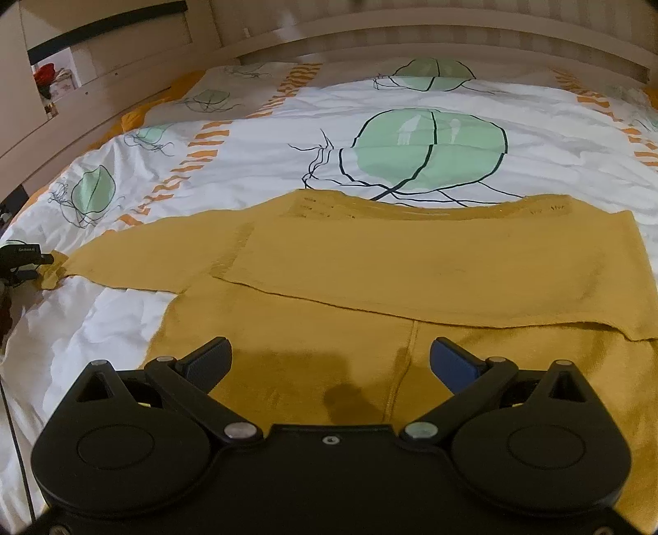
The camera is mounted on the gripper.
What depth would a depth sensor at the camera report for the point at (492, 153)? Maybe 32.0 cm.
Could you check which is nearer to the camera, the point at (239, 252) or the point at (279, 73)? That would be the point at (239, 252).
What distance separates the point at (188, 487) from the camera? The point at (188, 487) sits about 3.8 cm away.
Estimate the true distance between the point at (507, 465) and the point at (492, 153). About 37.0 cm.
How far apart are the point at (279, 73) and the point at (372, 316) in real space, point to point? I'd say 95.3 cm.
